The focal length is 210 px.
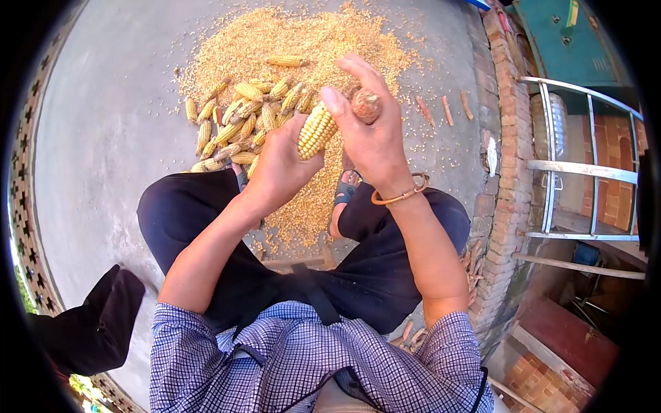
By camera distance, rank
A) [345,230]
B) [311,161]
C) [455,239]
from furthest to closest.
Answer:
[345,230], [455,239], [311,161]

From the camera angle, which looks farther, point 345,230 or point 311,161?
point 345,230

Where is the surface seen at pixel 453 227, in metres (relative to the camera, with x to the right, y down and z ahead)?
(0.196, 0.037, 0.298)

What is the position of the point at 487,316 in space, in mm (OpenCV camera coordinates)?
(949, 680, 889)

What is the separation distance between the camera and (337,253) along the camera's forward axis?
0.798 metres

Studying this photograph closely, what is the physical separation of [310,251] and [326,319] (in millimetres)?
451

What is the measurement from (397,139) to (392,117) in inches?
0.89

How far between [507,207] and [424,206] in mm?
966

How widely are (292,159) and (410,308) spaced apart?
0.371 metres

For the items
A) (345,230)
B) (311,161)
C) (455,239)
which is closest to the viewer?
(311,161)

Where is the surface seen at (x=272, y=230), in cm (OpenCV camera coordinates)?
(-21.1, 9.2, 73.7)

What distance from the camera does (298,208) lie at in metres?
0.738

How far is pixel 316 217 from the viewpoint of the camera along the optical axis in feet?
2.470

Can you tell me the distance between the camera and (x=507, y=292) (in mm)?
883

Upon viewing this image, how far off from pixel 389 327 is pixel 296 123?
42.0 centimetres

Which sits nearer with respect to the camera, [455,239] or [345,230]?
[455,239]

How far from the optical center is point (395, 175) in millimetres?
196

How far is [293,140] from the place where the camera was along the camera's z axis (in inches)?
8.72

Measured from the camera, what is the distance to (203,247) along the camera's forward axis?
0.714 feet

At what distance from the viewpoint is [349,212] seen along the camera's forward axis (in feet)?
1.989

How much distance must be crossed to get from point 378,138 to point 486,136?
1.007 metres

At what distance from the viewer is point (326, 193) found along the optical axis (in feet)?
2.427
